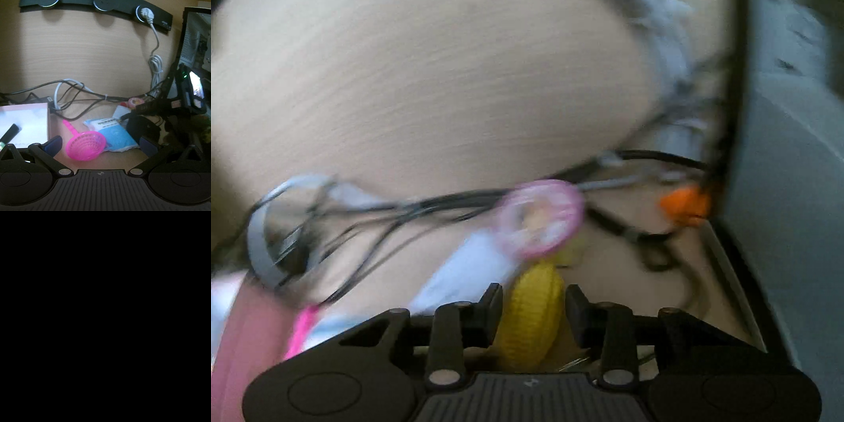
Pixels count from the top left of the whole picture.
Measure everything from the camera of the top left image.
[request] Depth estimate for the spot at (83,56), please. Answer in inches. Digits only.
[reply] 12.9
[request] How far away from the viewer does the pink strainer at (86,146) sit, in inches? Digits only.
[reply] 9.1
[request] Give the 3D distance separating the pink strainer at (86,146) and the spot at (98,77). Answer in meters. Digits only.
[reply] 0.225
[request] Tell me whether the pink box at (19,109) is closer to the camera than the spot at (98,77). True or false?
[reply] true
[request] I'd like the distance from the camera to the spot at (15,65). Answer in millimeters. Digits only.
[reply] 265
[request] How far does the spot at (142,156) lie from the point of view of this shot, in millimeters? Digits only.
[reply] 255
